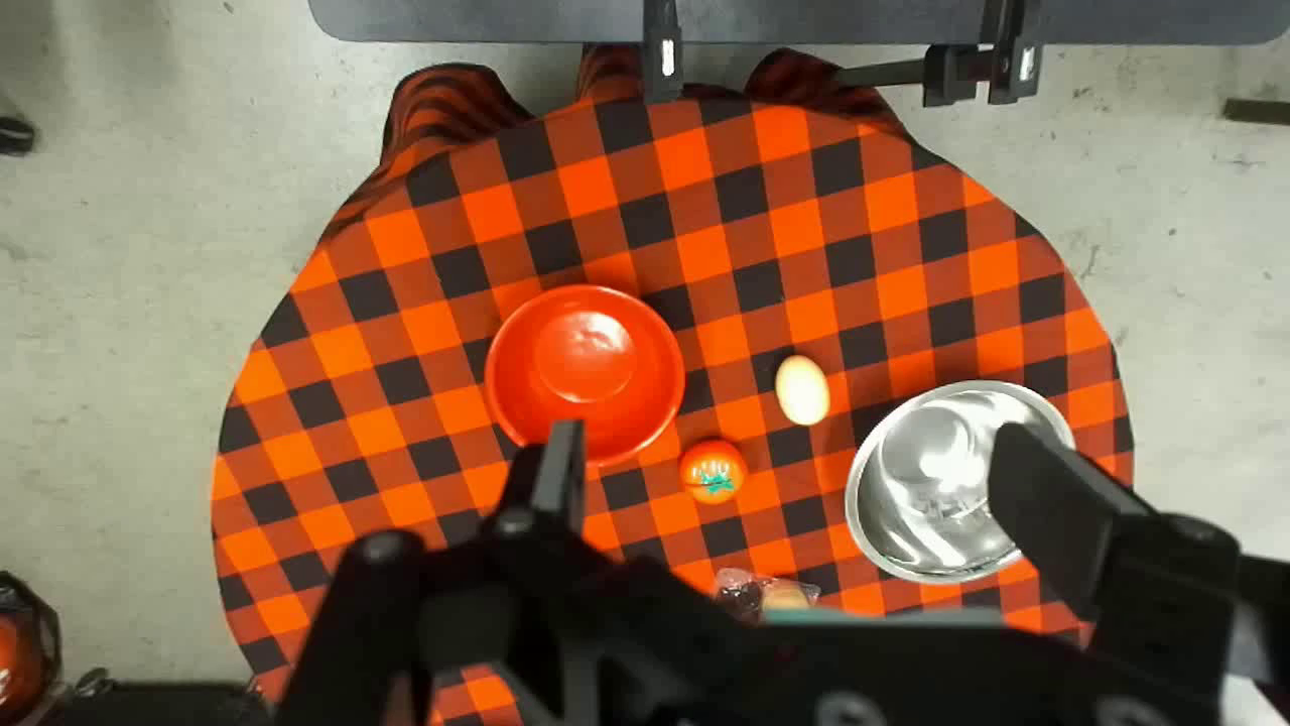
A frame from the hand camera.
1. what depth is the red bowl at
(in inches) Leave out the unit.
26.0
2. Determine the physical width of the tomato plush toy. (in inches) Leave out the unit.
2.3
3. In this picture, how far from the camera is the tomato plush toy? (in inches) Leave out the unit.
26.2
